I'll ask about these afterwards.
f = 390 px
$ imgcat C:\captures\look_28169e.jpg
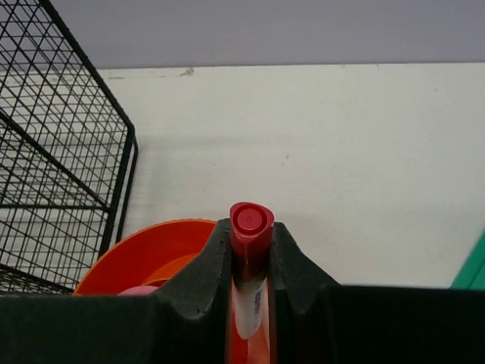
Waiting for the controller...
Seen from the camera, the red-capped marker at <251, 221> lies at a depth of 116 mm.
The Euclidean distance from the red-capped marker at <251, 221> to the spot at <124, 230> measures 266 mm.
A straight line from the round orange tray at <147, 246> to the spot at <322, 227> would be 150 mm long.
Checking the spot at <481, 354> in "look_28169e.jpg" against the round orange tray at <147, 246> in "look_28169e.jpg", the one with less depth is the spot at <481, 354> in "look_28169e.jpg".
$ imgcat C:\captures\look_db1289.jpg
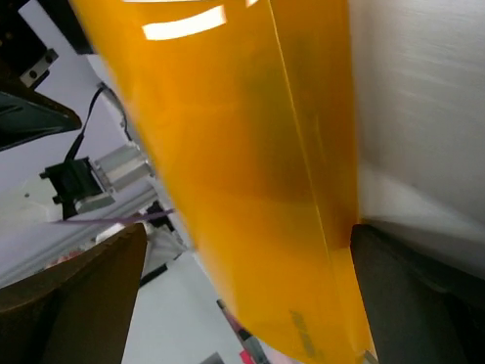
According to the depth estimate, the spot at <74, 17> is 284 mm from the camera.
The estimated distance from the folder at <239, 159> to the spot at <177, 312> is 2906 mm.
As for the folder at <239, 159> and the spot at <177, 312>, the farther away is the spot at <177, 312>.
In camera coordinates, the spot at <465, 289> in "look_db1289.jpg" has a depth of 80 mm.
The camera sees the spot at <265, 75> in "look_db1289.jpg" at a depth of 106 mm.
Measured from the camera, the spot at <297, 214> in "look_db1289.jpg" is 137 mm away.
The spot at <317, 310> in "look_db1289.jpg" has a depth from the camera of 170 mm.
